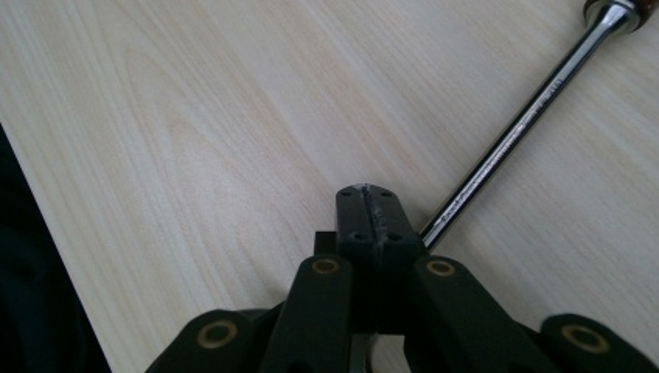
Checking: how far is the spot at (x=398, y=160) from the chrome shaft seen at (x=513, y=135)?
1.4 in.

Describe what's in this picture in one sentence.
A black robotic gripper with its jaws closed is over a light wood-grain table, with a shiny metal rod with a brown end lying diagonally beside it.

Tell me: the chrome shaft seen at (x=513, y=135) or the spot at (x=151, y=69), which is nearer the camera?
The chrome shaft seen at (x=513, y=135).

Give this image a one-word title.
Gripper

What depth would a depth sensor at the camera report for the spot at (x=174, y=322)?
4.8 in.

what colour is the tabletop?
It's a pale beige wood-grain colour.

